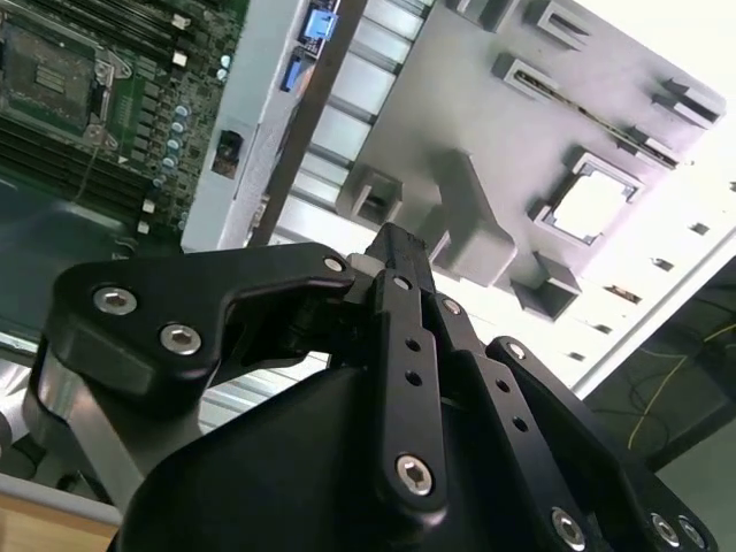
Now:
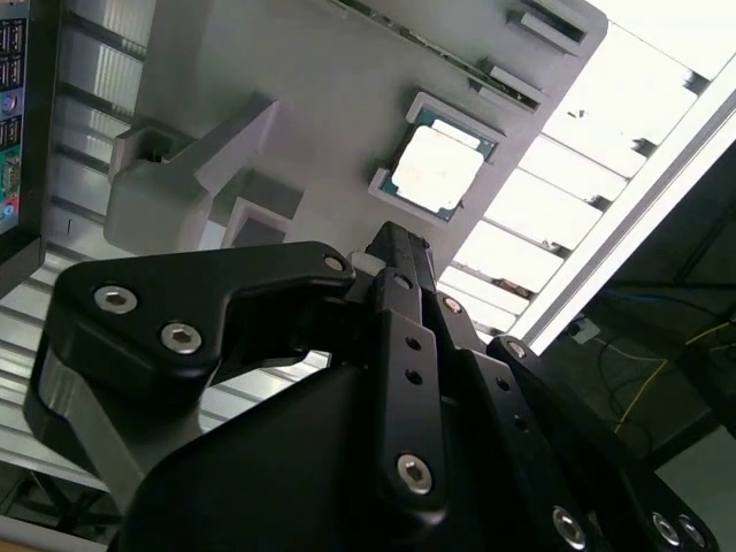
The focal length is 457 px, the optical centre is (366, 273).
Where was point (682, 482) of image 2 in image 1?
[699, 471]
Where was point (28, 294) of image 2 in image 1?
hidden
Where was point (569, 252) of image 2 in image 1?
[672, 266]
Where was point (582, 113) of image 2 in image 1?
[693, 162]
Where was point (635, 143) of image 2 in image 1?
[731, 184]
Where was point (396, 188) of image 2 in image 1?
[555, 220]
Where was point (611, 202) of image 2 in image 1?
[709, 229]
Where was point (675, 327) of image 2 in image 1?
[695, 325]
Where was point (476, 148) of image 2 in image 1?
[621, 192]
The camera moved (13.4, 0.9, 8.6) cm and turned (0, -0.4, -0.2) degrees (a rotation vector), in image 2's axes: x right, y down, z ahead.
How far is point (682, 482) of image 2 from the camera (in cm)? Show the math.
In image 1: (699, 471)
Lens distortion: small
Corrected for the turn = (699, 471) rotated by (0, 0.4, 0.2) degrees = (703, 473)
Shift in x = 703 - 682 = 21 px
Pixels from centre = 703 - 366 = 337 px
Depth = (focal length × move right - pixels from centre × move ahead) / shift = (457 × 13.4 - 337 × 8.6) / 21 = (6123.8 - 2898.2) / 21 = 3225.6 / 21 = 153.6 cm
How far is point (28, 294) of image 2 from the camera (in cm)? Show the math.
In image 1: hidden, so can't triangulate
Depth ≈ 35.2 cm
